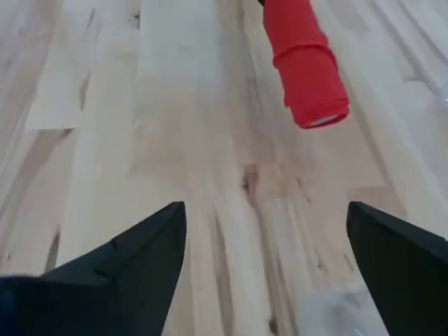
To line the gripper up with the red cloth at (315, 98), it needs to move 1.7 in to the right.
The approach depth from the fingertips to the red cloth is about 5.0 in.
In image space, the end effector points at the red cloth after moving up.
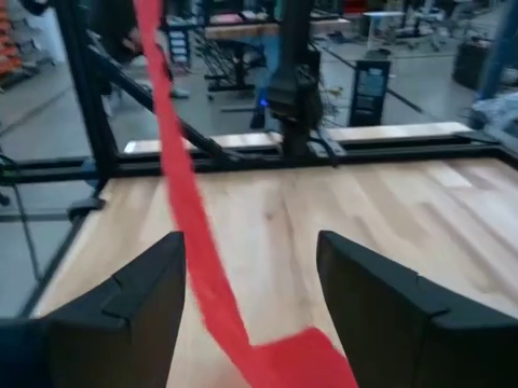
To line the gripper up with the red cloth at (299, 361), it needs to move 2.5 in to the right.
The approach depth from the fingertips to the red cloth at (299, 361) is about 5.9 in.
In image space, the end effector points at the red cloth at (299, 361) after moving down.
